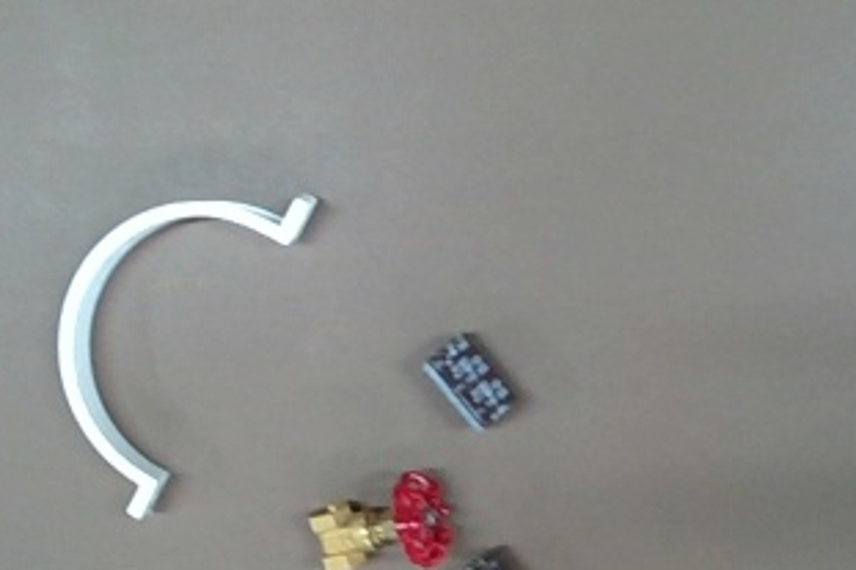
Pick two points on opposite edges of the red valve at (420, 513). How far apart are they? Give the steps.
True size ≈ 5.1 cm
Endpoints: (416, 471), (427, 566)
Apparent size = √((427 − 416)² + (566 − 471)²) = 96 px
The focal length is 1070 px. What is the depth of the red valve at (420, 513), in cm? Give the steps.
Distance from the camera = focal length × true size / apparent size = 1070 × 5.1 / 96 = 56.8 cm
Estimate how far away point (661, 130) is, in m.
0.56
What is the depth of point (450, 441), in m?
0.59
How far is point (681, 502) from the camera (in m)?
0.59
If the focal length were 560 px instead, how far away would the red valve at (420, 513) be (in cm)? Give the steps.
Distance from the camera = focal length × true size / apparent size = 560 × 5.1 / 96 = 29.8 cm
